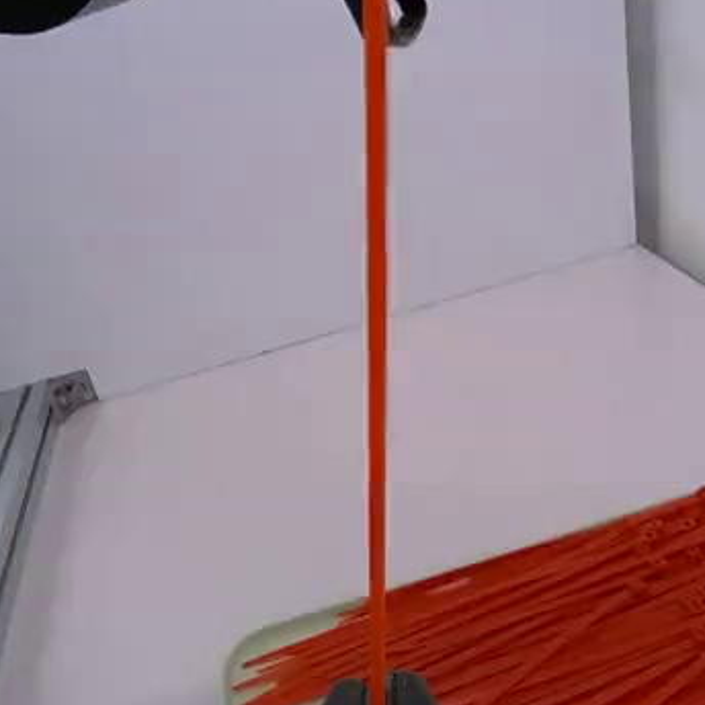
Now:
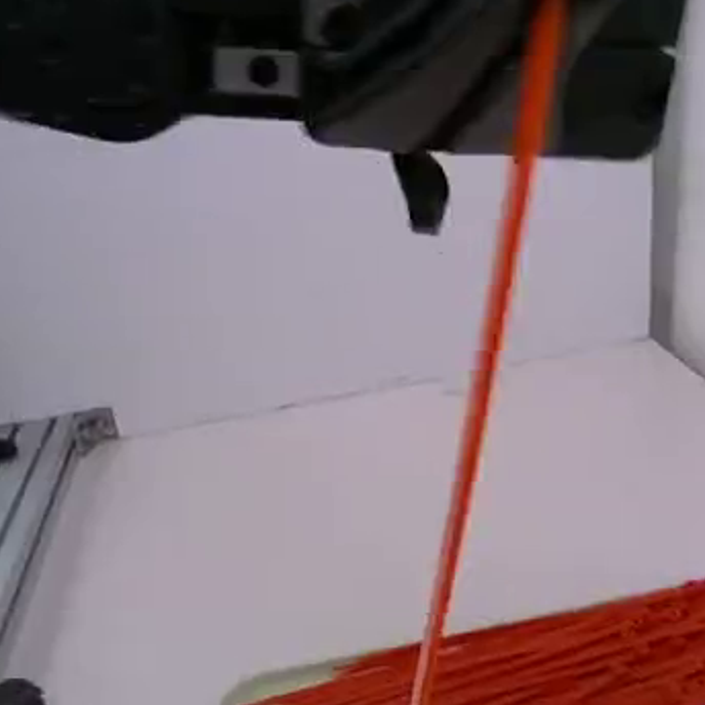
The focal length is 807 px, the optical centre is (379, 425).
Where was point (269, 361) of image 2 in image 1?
[244, 305]
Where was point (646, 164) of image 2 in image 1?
[620, 58]
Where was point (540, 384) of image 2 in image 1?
[527, 302]
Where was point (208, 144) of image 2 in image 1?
[152, 78]
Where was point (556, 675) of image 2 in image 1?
[569, 598]
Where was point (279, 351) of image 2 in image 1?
[254, 294]
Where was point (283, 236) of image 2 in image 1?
[244, 171]
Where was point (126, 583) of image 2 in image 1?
[118, 547]
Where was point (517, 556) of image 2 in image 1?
[519, 481]
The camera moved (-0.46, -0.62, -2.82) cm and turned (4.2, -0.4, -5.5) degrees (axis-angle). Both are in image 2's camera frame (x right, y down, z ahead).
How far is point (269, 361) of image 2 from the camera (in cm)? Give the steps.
Match in image 1: (244, 305)
Lens distortion: small
With the camera's turn undone = (244, 305) rotated by (-4.2, 0.4, 5.5) degrees = (260, 353)
Disparity in x = 260 - 269 = -9 px, too small to triangulate
Depth by eye ≈ 85.7 cm
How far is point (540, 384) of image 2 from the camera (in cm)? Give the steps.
Match in image 1: (527, 302)
Lens distortion: small
With the camera's turn undone = (527, 302) rotated by (-4.2, 0.4, 5.5) degrees = (540, 377)
Disparity in y = 377 - 384 = -7 px, too small to triangulate
Depth by eye ≈ 86.2 cm
